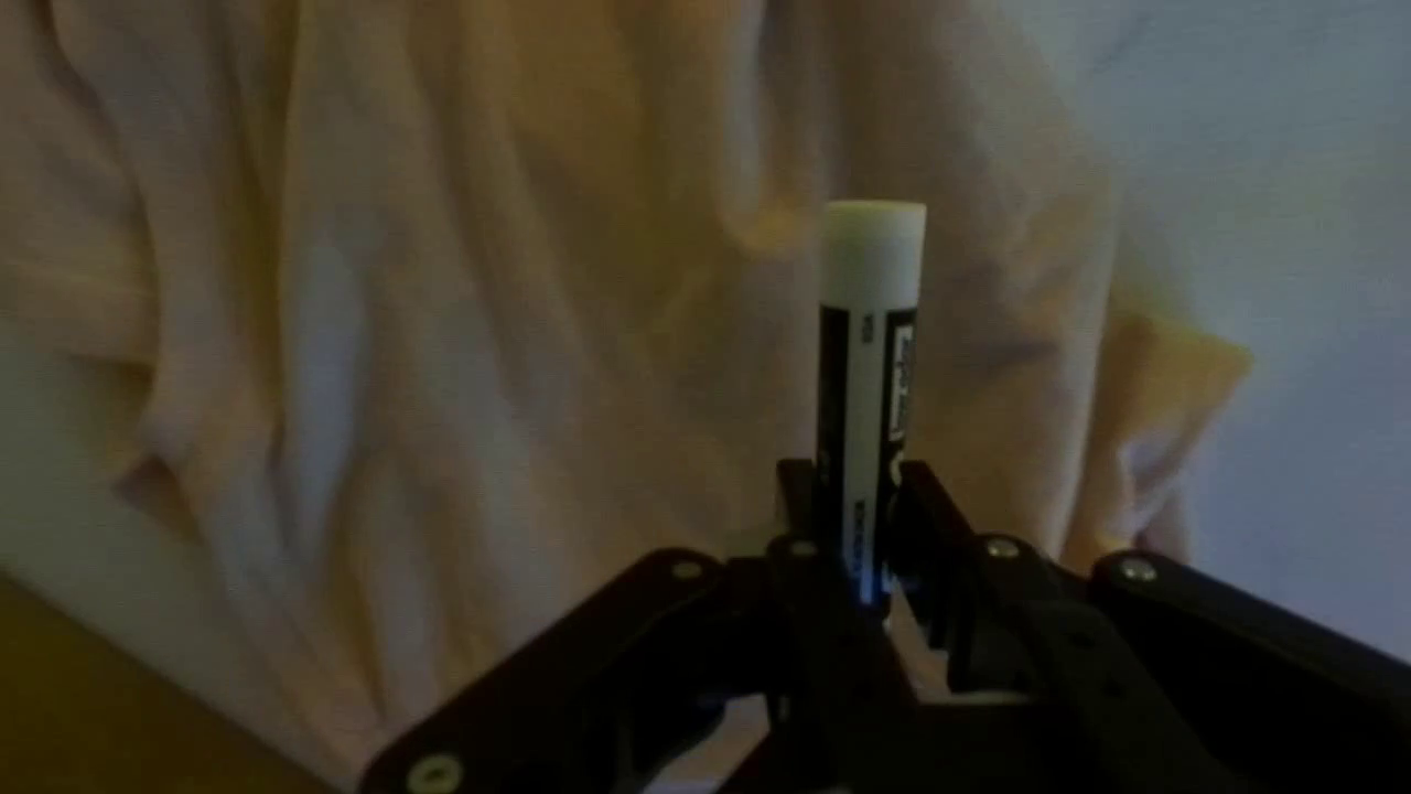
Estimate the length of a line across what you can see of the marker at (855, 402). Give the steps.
True size ≈ 1.6 cm
Edges: (818, 400), (909, 407)
Size in pixels = √((909 − 818)² + (407 − 400)²) = 91 px
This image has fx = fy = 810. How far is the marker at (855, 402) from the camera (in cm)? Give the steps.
Depth = focal length × true size / size in pixels = 810 × 1.6 / 91 = 14.2 cm
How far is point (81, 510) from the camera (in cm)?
23.3
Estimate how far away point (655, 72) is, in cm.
19.2
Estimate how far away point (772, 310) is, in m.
0.192
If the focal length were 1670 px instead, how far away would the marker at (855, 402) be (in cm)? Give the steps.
Depth = focal length × true size / size in pixels = 1670 × 1.6 / 91 = 29.4 cm
